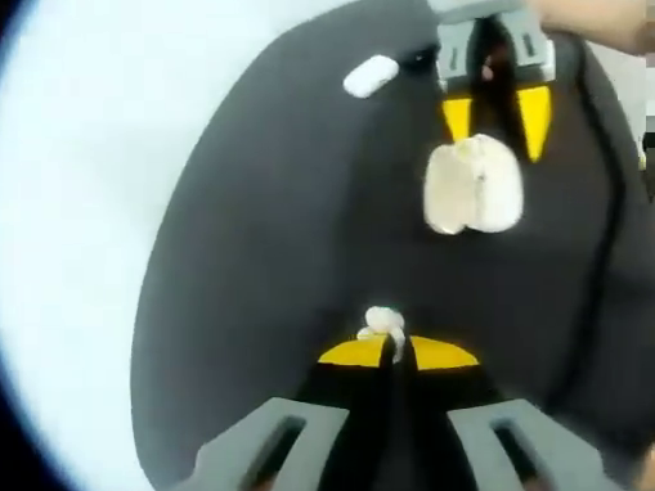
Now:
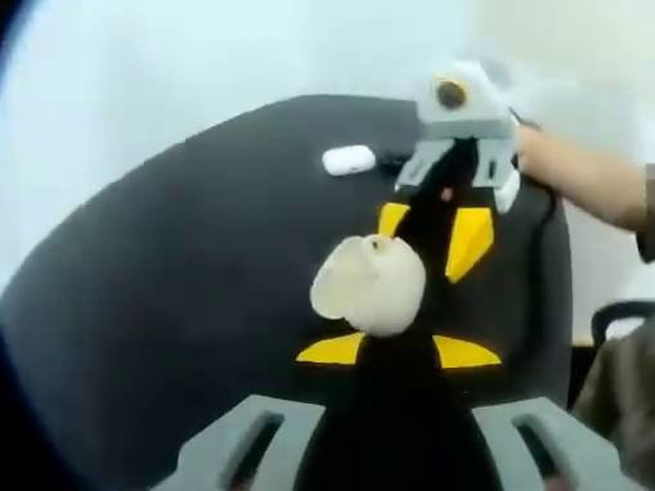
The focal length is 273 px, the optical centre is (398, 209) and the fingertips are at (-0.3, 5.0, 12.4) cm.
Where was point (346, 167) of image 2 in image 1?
[376, 83]
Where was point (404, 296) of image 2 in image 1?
[511, 189]
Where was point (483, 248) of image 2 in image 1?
[548, 119]
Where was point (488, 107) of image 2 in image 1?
out of view
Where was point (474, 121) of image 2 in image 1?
out of view
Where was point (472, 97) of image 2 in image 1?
out of view
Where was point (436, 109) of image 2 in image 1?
out of view
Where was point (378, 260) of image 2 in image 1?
[478, 162]
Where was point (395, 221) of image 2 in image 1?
[464, 118]
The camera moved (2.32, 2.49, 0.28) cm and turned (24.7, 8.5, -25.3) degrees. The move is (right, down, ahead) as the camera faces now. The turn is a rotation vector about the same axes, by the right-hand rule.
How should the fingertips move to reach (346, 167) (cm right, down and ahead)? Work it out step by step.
Same point in image 1: (376, 83)
Lens distortion: too large to triangulate
Estimated depth ≈ 28.9 cm
Right of the camera = (x - centre x) · depth / focal length = (346 - 398) · 28.9 / 273 = -5.5 cm
Down from the camera = (y - centre y) · depth / focal length = (167 - 209) · 28.9 / 273 = -4.4 cm
Offset = (right, down, depth) - fingertips = (-5.5, -4.4, 28.9) - (-0.3, 5.0, 12.4) = (-5.2, -9.4, 16.5) cm
Would the fingertips close on that exact spot? no
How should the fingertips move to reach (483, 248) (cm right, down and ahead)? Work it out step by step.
Same point in image 1: (548, 119)
Lens distortion: too large to triangulate
Estimated depth ≈ 16.2 cm
Right of the camera ≈ 5.3 cm
Down from the camera ≈ 2.4 cm
Offset = (right, down, depth) - fingertips = (5.3, 2.4, 16.2) - (-0.3, 5.0, 12.4) = (5.6, -2.6, 3.8) cm
Would the fingertips close on that exact spot? no
